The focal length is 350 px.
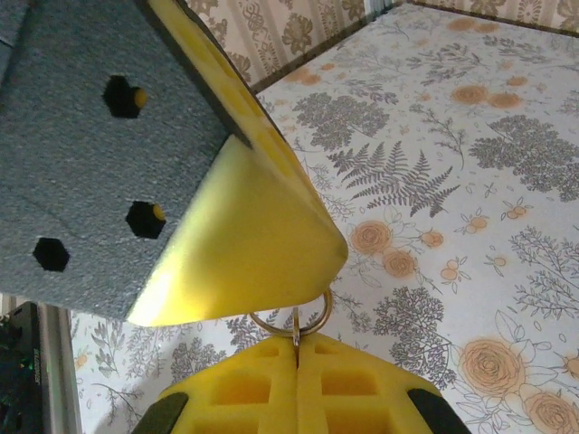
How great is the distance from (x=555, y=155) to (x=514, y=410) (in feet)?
0.811

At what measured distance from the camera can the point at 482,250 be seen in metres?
0.308

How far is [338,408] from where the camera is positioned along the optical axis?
0.195 feet

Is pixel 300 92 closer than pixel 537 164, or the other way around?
pixel 537 164

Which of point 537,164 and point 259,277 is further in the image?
point 537,164

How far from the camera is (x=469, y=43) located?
50.3 cm

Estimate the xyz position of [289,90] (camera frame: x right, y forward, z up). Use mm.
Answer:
(-4, 571, 204)

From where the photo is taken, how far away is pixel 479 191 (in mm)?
346

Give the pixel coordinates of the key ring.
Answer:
(291, 318)

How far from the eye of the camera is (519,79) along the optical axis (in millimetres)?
427

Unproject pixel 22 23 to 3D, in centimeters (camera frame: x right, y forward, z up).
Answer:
(-3.6, 4.6, 2.6)

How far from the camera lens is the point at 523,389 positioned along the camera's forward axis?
238 millimetres

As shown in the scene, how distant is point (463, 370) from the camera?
0.838 ft

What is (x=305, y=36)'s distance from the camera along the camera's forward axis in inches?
26.42

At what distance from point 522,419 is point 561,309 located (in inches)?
3.41

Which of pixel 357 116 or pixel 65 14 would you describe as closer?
pixel 65 14

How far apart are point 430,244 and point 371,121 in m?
0.203

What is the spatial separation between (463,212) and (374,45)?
0.371m
